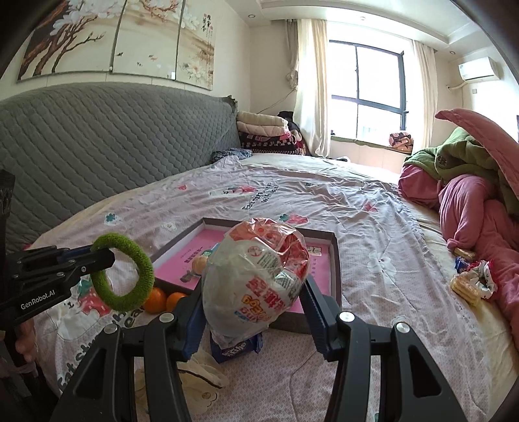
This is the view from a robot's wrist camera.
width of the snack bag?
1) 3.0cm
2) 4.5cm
2
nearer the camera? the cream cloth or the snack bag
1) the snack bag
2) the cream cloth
1
